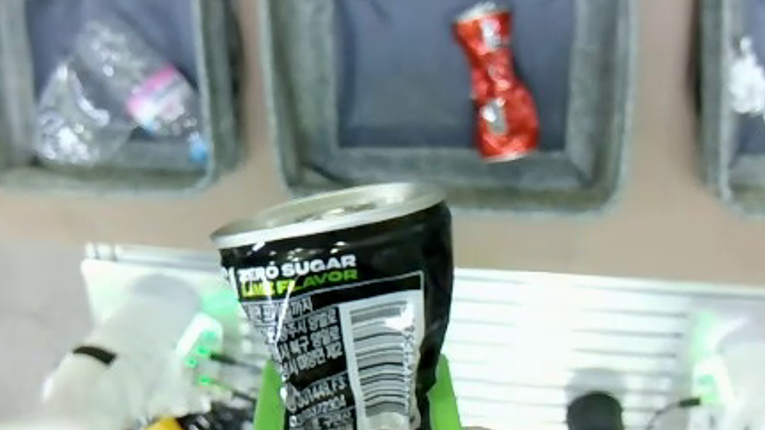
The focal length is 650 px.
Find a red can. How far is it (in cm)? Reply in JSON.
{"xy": [508, 119], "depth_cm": 51.3}
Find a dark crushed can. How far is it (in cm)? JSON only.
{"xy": [341, 276], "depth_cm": 11.7}
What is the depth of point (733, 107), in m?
0.452
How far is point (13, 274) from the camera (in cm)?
199.7
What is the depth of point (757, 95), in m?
0.448
